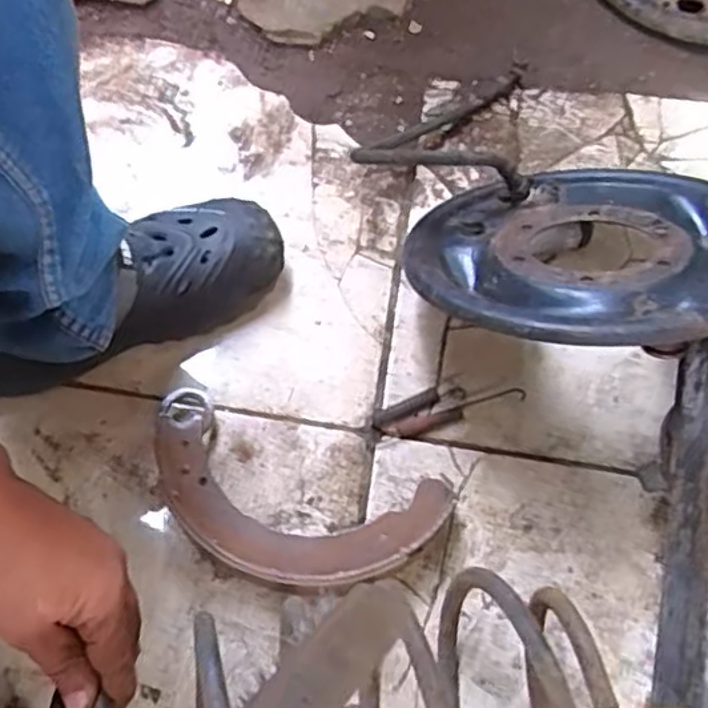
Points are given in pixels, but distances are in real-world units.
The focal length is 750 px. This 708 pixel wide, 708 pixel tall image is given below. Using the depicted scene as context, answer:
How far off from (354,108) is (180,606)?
1.623 feet

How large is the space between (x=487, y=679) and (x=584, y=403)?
222 mm

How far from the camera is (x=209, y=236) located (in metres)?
0.604

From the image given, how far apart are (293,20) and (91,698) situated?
0.663 metres

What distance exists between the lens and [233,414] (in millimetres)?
601

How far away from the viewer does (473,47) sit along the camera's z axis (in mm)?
786

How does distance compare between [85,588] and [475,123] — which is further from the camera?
[475,123]

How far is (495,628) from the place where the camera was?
1.775ft

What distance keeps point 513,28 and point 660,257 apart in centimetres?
38.4

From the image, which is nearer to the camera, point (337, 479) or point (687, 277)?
point (687, 277)

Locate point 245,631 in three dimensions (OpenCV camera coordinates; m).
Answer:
(-0.077, 0.193, 0.532)

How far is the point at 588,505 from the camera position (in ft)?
1.892

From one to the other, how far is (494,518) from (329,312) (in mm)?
215

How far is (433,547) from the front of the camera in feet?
1.821

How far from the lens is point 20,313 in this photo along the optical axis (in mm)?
477

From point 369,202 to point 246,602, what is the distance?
14.46 inches

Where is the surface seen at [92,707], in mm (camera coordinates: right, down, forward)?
(-134, 180, 386)

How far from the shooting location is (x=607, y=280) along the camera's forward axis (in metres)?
0.522

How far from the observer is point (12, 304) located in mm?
477

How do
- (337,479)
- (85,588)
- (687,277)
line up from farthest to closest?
(337,479), (687,277), (85,588)

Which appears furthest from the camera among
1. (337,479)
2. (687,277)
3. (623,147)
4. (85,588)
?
(623,147)

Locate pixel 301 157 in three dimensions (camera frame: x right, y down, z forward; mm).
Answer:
(-52, -189, 717)

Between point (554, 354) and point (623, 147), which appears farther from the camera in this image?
point (623, 147)
